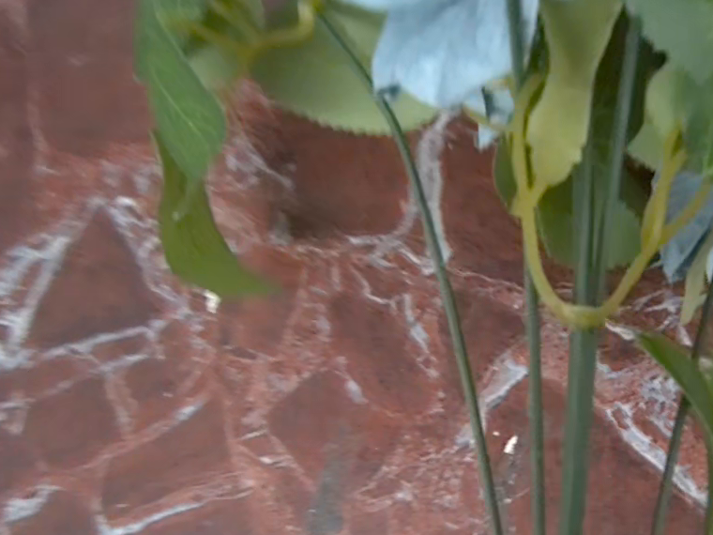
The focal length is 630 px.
From the viewpoint of this photo, the surface at (333, 495) is 20.0 cm away.
Straight-line distance, the surface at (365, 225) to the surface at (135, 261): 7.4 cm.
The estimated depth of the surface at (365, 225) from the camera is 20.9 cm.
The range from the camera to the surface at (407, 392) is 19.7 cm.
The picture puts the surface at (461, 382) at a depth of 19.1 cm.
